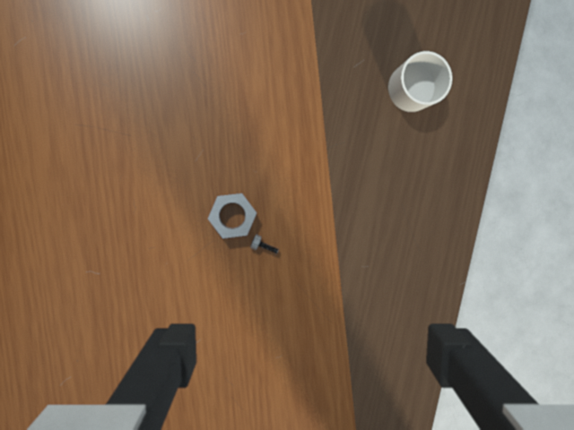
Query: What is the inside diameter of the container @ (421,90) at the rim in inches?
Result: 1.7 in.
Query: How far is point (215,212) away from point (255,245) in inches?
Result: 1.9 in.
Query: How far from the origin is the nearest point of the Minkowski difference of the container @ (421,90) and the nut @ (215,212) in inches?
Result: 6.8 in.
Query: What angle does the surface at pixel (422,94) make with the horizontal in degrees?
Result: 0°.
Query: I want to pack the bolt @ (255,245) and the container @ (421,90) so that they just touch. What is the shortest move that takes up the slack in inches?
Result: 7.2 in.
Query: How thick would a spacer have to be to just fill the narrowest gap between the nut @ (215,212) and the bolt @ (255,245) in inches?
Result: 0.3 in.
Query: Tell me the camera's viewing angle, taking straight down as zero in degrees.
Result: 7°.
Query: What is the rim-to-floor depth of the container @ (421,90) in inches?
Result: 1.3 in.
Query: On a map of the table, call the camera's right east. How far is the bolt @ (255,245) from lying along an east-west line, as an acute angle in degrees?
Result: 24°.
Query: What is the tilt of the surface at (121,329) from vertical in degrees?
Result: 90°.
